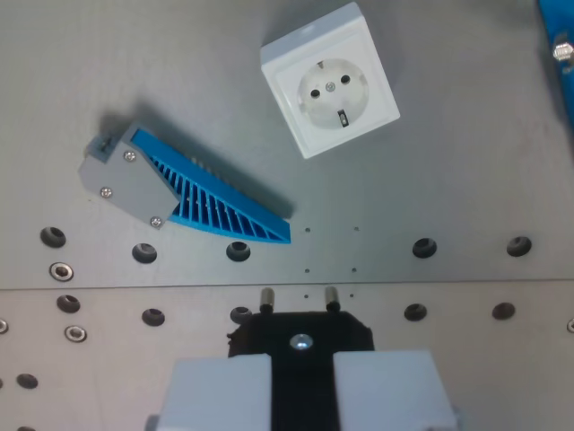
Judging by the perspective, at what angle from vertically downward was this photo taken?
28 deg
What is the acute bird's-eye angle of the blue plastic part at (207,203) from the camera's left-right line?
37 deg
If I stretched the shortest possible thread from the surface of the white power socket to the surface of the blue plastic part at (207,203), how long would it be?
5.9 centimeters
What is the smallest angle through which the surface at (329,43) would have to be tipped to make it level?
23 deg
